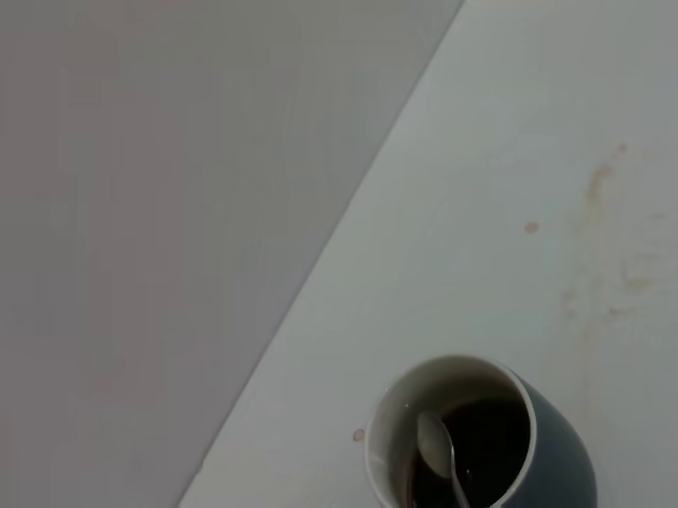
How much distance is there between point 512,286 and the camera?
1.351ft

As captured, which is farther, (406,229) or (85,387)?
(406,229)

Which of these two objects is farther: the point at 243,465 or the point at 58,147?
the point at 243,465

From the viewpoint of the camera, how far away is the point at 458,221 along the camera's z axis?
0.471 m

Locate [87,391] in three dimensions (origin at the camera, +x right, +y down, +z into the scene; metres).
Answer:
(-0.145, 0.080, 0.387)

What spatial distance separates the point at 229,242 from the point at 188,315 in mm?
59

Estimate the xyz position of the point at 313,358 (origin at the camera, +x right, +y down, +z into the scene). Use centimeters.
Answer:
(-1.4, 7.4, 47.0)

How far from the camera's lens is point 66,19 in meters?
0.345

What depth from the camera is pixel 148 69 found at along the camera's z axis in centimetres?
39.1

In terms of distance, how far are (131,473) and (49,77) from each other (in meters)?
0.247

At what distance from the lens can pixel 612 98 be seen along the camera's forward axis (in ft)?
1.521

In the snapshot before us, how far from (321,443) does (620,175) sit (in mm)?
260

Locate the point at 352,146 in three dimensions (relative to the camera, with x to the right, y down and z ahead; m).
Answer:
(0.017, -0.094, 0.548)

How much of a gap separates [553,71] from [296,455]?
353 millimetres

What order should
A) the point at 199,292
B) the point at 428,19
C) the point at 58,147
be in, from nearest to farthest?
the point at 58,147
the point at 199,292
the point at 428,19

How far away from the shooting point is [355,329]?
46.3 centimetres

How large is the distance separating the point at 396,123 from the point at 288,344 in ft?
0.751

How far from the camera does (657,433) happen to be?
31.6 centimetres

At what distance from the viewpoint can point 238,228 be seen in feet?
1.523

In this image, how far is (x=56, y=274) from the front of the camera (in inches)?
14.27

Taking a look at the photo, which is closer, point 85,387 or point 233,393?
point 85,387

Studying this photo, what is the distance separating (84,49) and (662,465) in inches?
14.31

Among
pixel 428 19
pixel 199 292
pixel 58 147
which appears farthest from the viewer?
pixel 428 19
